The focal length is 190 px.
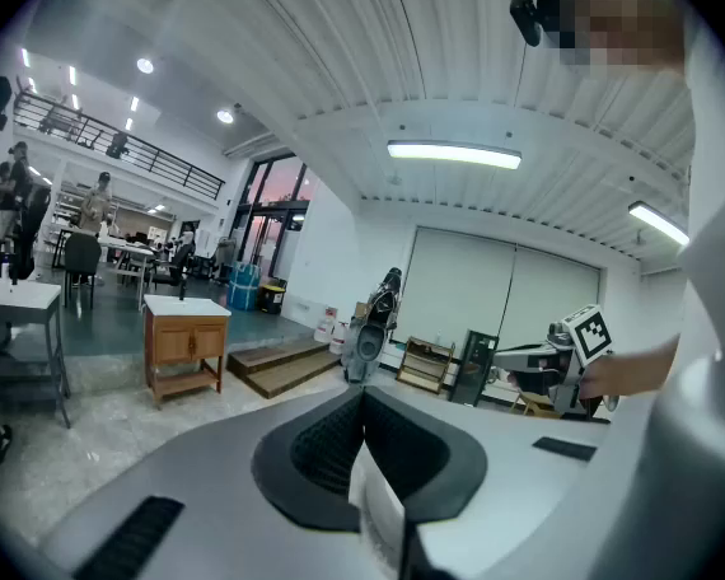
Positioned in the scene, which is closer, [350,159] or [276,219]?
[350,159]

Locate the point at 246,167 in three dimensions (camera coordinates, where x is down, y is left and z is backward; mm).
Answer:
(-4173, 3928, -5310)

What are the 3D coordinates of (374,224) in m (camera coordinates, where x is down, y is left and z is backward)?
(-1.216, -0.221, -3.449)

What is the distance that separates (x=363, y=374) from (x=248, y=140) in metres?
7.209

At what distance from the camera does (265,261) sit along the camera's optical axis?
15.649 ft

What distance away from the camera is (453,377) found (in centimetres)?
266.1

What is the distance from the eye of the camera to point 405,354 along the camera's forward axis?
2909 mm

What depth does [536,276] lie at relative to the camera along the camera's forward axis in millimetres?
2552

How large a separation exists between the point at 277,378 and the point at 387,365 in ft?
6.306

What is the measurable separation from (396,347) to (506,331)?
1.869 m

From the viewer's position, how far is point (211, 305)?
4.591ft

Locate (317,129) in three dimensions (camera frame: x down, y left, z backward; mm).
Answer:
(-1772, 497, -1733)

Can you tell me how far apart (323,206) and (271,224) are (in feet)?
6.467

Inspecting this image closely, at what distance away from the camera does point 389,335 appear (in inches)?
128.65

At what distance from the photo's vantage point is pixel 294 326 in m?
3.287

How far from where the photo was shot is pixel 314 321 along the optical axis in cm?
348.8

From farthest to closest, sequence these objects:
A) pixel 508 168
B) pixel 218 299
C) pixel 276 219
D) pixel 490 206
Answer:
pixel 276 219 → pixel 218 299 → pixel 490 206 → pixel 508 168

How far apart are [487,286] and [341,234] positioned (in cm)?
279.3

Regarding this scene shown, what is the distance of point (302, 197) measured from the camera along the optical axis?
462.8 centimetres

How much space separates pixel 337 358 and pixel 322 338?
44.9 centimetres

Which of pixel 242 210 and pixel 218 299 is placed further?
pixel 242 210

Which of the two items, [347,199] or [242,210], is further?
[242,210]

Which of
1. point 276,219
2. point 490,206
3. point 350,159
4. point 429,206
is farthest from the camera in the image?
point 276,219
